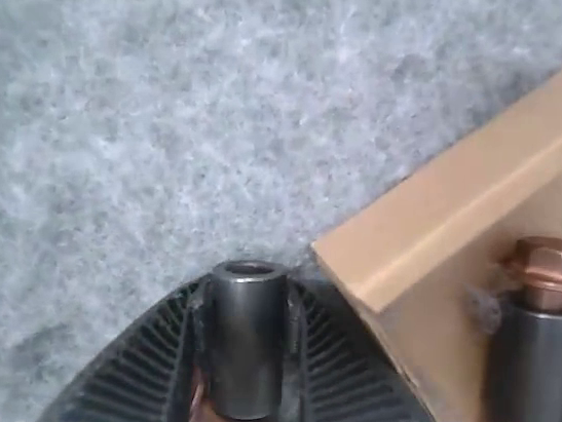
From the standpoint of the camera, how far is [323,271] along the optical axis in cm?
11.0

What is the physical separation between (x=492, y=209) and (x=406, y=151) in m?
0.035

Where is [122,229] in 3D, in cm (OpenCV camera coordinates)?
(-3.6, 0.4, 10.4)

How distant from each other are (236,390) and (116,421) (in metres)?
0.031

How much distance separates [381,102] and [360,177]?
0.059ft

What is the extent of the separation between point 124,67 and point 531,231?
0.337ft

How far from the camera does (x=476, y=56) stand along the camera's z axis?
0.109m

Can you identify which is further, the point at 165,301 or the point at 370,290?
the point at 165,301

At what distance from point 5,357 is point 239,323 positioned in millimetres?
54

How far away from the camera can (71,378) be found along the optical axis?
0.349 ft

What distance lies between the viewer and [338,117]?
0.107 metres

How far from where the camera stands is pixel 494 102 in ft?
0.364

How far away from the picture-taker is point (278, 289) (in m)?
0.103

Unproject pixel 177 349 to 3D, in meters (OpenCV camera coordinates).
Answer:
(-0.021, 0.028, 0.093)

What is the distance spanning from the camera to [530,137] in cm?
8.8

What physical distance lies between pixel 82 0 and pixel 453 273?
0.343ft

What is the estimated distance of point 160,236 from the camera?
10.5cm

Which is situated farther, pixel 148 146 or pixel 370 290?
pixel 148 146

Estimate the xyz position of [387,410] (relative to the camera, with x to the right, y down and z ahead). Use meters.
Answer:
(0.019, 0.035, 0.081)

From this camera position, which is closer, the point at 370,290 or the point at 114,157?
the point at 370,290

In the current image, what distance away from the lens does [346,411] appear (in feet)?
0.265
